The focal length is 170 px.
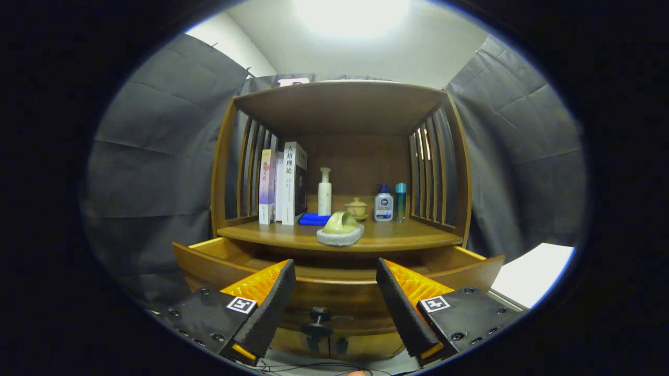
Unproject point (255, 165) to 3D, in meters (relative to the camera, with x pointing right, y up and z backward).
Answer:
(-0.264, 0.109, -0.492)

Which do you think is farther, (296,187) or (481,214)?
(481,214)

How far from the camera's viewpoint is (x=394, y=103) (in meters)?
0.375

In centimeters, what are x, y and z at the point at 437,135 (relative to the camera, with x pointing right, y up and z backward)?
(26.3, 18.3, -37.6)

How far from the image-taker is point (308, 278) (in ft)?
0.571

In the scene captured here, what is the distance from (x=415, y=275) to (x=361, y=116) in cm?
51.1

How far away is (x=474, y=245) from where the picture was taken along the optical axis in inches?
30.45

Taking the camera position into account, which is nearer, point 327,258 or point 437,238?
point 437,238

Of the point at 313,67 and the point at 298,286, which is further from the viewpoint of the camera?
the point at 313,67

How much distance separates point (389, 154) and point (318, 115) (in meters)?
0.325

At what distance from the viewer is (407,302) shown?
0.073m

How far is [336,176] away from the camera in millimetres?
652

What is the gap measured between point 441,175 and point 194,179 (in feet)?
3.587

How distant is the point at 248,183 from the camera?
1.500 feet

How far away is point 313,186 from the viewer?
25.43 inches

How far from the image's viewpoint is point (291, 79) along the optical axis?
1.197 meters

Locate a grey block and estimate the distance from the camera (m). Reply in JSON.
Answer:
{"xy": [340, 230], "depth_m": 0.285}

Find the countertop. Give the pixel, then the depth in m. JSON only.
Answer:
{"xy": [397, 237], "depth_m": 0.335}

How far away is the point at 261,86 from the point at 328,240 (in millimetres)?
1652

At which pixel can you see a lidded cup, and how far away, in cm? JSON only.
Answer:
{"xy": [356, 208], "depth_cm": 54.2}
